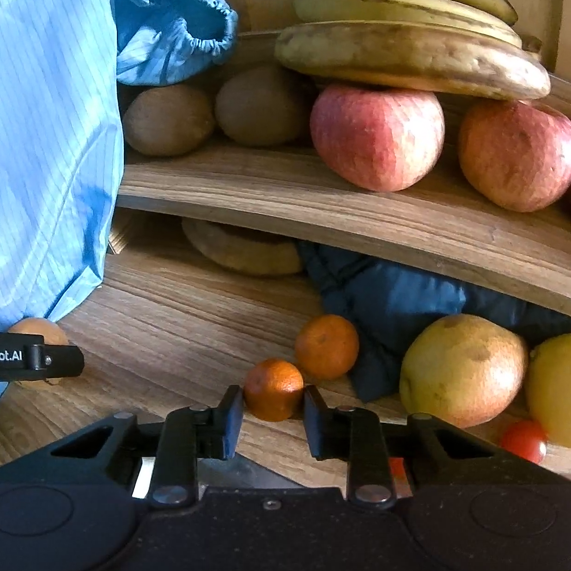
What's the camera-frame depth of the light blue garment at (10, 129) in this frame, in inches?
about 5.3 inches
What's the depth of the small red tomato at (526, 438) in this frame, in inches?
about 4.7 inches
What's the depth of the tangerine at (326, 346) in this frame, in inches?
about 6.4 inches
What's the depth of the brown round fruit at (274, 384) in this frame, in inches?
about 4.9 inches
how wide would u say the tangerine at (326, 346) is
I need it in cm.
about 3.0 centimetres
